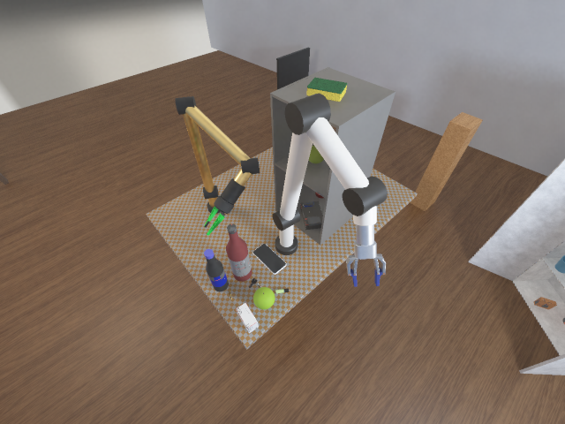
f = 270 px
Query: Estimate depth: the box at (247, 317). Give it in metres.
Result: 0.948
Query: Hey, which is nearer the camera, the bottle at (215, 271) or the phone at (269, 259)?
Result: bottle
Query: Depth estimate for the spot at (294, 238), please. Give it in metres.
Result: 1.192
